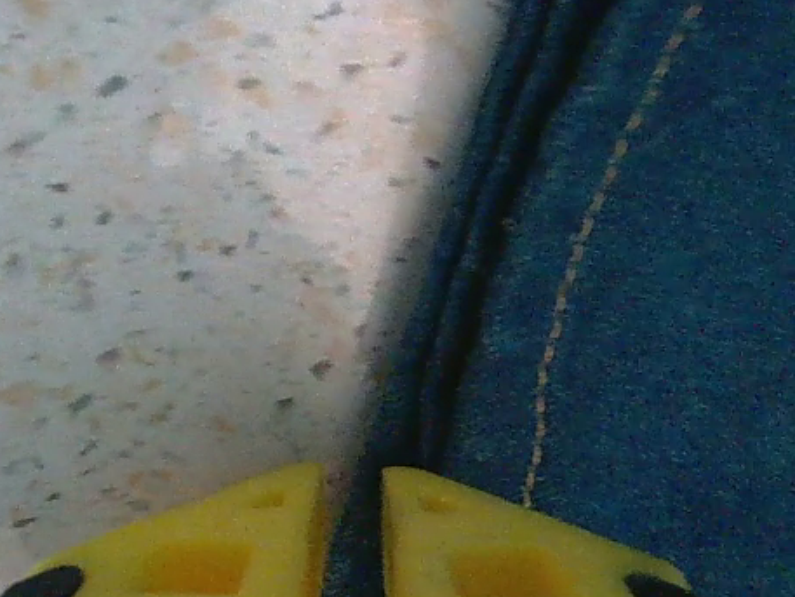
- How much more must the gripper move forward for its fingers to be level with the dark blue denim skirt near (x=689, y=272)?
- Approximately 2.3 centimeters.
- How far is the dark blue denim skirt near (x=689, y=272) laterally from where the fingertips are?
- From here, 5.1 centimeters to the right.
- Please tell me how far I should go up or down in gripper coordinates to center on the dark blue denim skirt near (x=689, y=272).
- It's 2.4 centimeters up.
